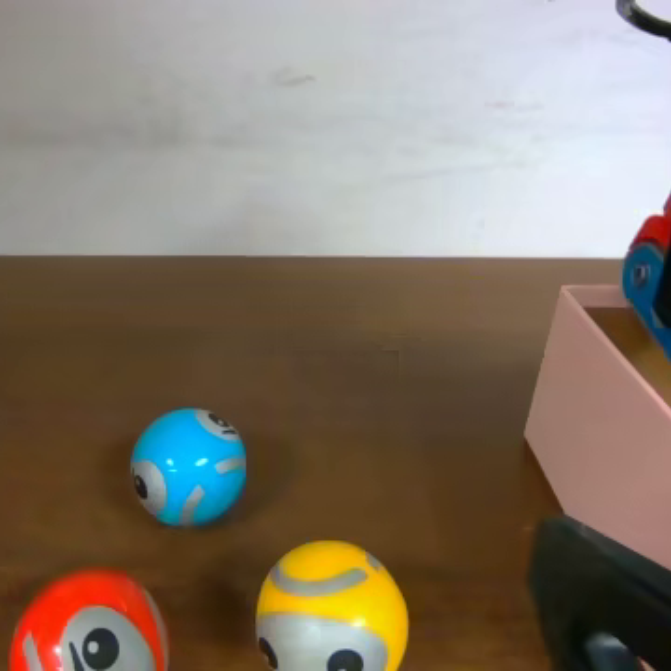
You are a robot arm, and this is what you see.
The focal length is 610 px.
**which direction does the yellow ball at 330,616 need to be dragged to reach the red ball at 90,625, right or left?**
left

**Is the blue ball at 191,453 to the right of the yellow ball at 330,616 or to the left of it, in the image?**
left

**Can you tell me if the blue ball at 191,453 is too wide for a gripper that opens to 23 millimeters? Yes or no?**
yes

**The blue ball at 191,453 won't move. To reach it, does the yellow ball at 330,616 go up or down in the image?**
up

